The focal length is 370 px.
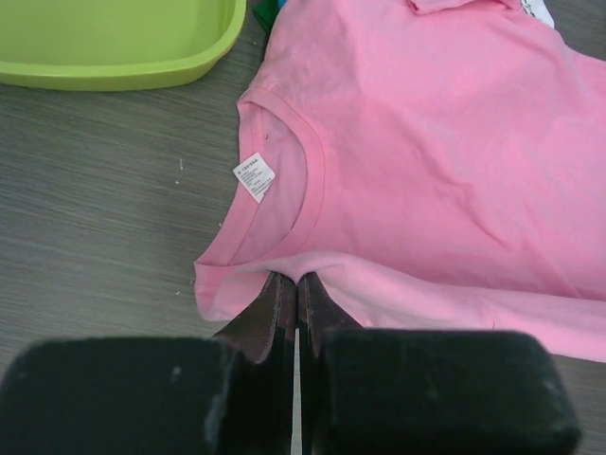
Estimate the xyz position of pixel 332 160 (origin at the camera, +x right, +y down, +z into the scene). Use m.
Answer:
(0.029, -0.069, 0.374)

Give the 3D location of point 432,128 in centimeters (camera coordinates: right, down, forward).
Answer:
(12.4, -9.8, 35.8)

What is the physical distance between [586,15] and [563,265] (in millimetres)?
319

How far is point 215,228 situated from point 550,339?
31.3 cm

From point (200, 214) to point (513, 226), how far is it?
341 mm

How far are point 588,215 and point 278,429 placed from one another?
509 millimetres

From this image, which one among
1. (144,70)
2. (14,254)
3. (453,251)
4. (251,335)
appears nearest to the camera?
(251,335)

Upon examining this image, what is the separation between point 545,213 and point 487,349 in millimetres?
475

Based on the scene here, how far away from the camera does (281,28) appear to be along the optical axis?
33.0 centimetres

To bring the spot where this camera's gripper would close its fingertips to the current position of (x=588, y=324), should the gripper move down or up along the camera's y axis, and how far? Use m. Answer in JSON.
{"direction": "down", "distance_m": 0.066}

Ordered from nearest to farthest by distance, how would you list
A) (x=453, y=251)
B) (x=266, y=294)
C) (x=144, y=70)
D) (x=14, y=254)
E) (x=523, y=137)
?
1. (x=266, y=294)
2. (x=144, y=70)
3. (x=14, y=254)
4. (x=453, y=251)
5. (x=523, y=137)

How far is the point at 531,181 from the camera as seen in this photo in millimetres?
427

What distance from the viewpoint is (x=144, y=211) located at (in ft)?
1.10

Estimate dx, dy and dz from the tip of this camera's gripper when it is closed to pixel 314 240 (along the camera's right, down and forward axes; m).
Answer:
(0.014, -0.008, 0.217)

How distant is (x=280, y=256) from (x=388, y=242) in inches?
4.45

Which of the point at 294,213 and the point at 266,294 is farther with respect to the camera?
the point at 294,213

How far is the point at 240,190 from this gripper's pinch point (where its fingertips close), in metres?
0.22

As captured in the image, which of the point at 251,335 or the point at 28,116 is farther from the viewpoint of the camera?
the point at 28,116

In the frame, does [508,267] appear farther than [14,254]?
Yes

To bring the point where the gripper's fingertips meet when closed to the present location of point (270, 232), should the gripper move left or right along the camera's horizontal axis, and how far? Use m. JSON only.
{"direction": "left", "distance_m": 0.029}

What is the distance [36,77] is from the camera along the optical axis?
0.843ft

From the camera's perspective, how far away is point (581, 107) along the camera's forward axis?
0.45m

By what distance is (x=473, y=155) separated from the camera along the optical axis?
1.339ft

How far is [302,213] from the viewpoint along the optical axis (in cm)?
36.6

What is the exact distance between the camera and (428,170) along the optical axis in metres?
0.40

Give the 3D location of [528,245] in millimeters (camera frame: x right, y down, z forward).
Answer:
(255, 18, 418)

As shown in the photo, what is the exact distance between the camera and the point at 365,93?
1.025 ft
